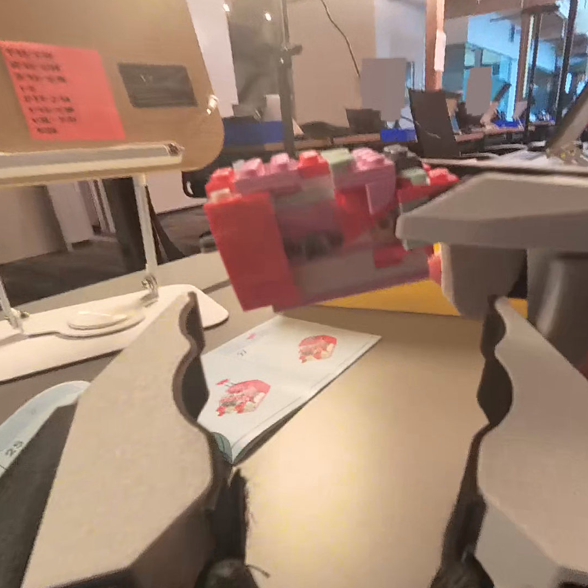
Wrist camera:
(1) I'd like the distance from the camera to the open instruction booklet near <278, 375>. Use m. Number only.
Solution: 0.356
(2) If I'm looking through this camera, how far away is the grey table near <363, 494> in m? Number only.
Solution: 0.225
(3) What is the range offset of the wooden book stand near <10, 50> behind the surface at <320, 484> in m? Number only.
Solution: 0.185
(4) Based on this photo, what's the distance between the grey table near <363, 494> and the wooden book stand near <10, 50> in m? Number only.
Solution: 0.450
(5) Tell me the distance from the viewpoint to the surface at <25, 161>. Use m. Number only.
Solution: 0.399
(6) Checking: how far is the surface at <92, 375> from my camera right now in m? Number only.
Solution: 0.388
